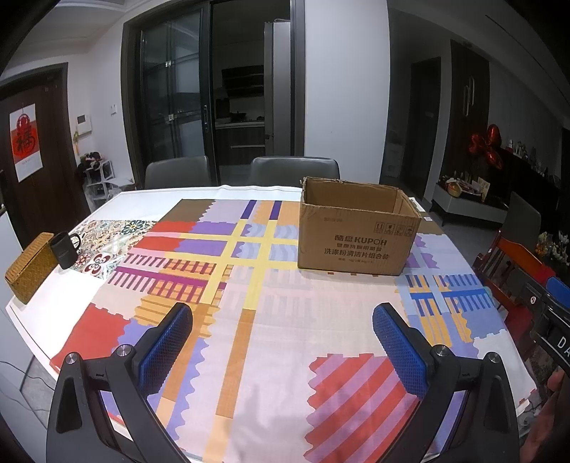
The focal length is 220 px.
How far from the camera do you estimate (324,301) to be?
1.281 feet

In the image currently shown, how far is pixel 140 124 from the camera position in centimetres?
148.3

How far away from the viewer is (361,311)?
368 mm

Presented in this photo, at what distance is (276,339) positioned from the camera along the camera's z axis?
32.8cm

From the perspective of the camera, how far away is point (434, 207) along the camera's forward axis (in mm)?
2268

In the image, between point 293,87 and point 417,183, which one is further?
point 417,183

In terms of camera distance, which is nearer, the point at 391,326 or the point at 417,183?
the point at 391,326

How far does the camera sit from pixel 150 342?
0.069 meters

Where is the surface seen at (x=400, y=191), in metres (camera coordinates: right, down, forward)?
(0.279, -0.119, 0.453)

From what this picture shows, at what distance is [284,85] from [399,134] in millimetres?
2661

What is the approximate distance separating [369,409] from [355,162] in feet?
5.123

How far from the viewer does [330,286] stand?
1.382 feet

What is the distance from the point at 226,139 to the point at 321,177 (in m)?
3.009

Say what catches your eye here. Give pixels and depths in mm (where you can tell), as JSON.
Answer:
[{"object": "open brown cardboard box", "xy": [358, 237], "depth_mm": 393}, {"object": "woven yellow-brown box", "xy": [30, 267]}, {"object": "colourful patterned tablecloth", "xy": [257, 321], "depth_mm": 356}, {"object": "black mug", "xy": [64, 249]}]

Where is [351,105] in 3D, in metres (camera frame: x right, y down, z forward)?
(0.475, -0.937, 1.245)

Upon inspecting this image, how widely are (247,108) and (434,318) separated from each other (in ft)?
12.806

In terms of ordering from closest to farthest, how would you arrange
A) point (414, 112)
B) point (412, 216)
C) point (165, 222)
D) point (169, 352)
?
point (169, 352) < point (412, 216) < point (165, 222) < point (414, 112)

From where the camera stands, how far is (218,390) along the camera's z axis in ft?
0.817
